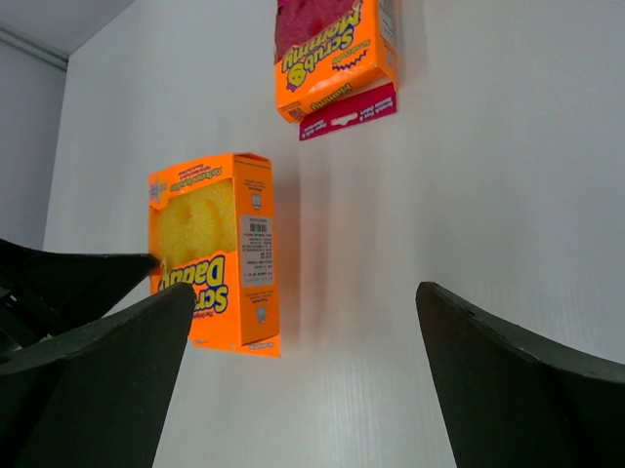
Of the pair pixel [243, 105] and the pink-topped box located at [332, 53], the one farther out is pixel [243, 105].
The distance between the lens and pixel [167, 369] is 12.2 cm.
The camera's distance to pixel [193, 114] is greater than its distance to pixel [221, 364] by 10.0 cm.
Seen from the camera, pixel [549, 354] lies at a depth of 7.9 cm.
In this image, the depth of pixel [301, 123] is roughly 37.0 cm.
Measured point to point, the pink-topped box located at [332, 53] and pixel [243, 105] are 15.2 cm apart.
